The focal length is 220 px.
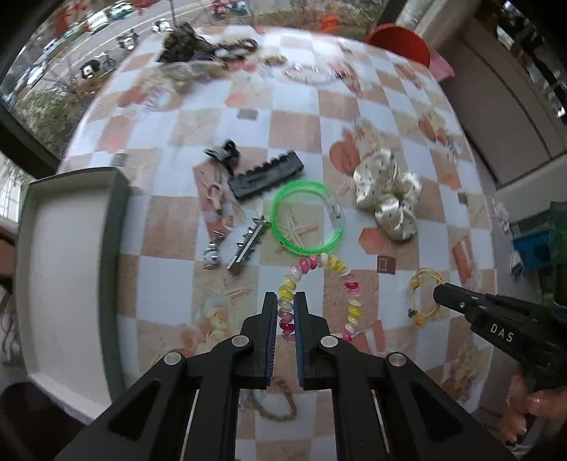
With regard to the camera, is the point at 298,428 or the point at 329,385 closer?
the point at 329,385

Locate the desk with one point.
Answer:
[170,284]

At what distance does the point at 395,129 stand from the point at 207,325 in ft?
1.167

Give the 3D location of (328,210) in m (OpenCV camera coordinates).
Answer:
(0.048, -0.021, 0.227)

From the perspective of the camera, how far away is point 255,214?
0.709 ft

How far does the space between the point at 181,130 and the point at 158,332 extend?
0.761 feet

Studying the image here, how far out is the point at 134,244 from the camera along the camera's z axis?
191 mm

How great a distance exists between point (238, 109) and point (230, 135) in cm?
4.6

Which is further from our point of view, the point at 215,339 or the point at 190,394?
the point at 215,339

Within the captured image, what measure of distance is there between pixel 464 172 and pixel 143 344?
1.714 feet

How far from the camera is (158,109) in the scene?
0.237 metres

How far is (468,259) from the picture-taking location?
0.777 ft

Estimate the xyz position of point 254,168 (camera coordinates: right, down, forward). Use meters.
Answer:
(-0.030, -0.064, 0.221)

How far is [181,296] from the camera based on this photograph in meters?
0.186

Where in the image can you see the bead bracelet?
(349, 287)

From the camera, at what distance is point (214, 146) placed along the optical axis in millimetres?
231

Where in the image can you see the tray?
[63,270]

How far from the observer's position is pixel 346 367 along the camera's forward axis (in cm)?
5.8

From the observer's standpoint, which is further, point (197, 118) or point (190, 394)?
point (197, 118)

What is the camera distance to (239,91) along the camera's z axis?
25.8 cm
